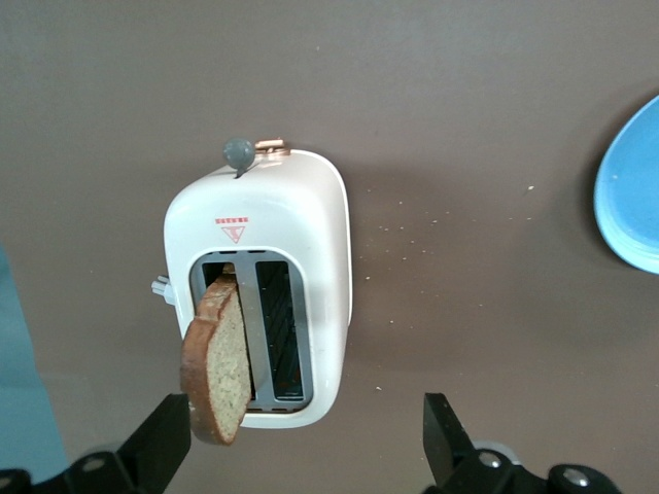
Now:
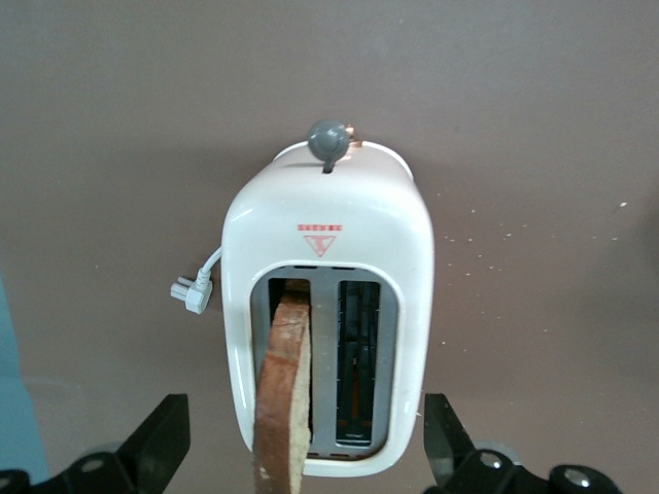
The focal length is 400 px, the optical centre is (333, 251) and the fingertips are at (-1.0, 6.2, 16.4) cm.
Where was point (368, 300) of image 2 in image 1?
[283, 277]
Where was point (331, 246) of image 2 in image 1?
[242, 234]
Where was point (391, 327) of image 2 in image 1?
[301, 297]
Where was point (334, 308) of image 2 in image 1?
[255, 284]
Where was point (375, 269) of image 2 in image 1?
[279, 250]
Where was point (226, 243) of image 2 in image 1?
[165, 237]
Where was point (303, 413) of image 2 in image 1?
[235, 369]
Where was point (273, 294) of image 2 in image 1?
[209, 277]
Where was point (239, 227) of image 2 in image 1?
[172, 224]
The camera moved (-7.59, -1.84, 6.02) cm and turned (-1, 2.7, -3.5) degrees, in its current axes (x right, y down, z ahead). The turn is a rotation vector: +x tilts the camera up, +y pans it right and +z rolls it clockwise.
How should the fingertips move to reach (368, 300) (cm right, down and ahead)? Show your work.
Match in image 1: (283, 277)
Lens distortion: small
With the camera's turn undone = (283, 277) rotated by (1, -2.7, 3.5) degrees = (262, 266)
Parallax in x = 262 − 368 = -106 px
Pixels from centre = 262 − 333 = -71 px
Depth = (focal length × move right − pixels from centre × move ahead) / parallax = (400 × (-7.59) − (-71) × 6.02) / (-106) = (-3036 − (-427.42)) / (-106) = -2608.58 / (-106) = 24.6 cm
Right of the camera = (x − centre x) × depth / focal length = (368 − 333) × 24.6 / 400 = 2.2 cm
Down from the camera = (y − centre y) × depth / focal length = (300 − 251) × 24.6 / 400 = 3.0 cm
From the fingertips = (right, down, depth) − fingertips = (2.2, 3.0, 24.6) − (-1.0, 6.2, 16.4) = (3.2, -3.2, 8.2) cm
Between the fingers? no
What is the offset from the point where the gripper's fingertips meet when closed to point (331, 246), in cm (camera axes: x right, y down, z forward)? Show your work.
Match in image 1: (242, 234)
Lens distortion: small
With the camera's turn undone = (242, 234) rotated by (1, -2.7, 3.5) degrees = (223, 221)
Parallax in x = 223 − 331 = -108 px
Pixels from centre = 223 − 333 = -110 px
Depth = (focal length × move right − pixels from centre × move ahead) / parallax = (400 × (-7.59) − (-110) × 6.02) / (-108) = (-3036 − (-662.2)) / (-108) = -2373.8 / (-108) = 22.0 cm
Right of the camera = (x − centre x) × depth / focal length = (331 − 333) × 22.0 / 400 = -0.1 cm
Down from the camera = (y − centre y) × depth / focal length = (246 − 251) × 22.0 / 400 = -0.3 cm
From the fingertips = (right, down, depth) − fingertips = (-0.1, -0.3, 22.0) − (-1.0, 6.2, 16.4) = (0.9, -6.5, 5.6) cm
Between the fingers? no
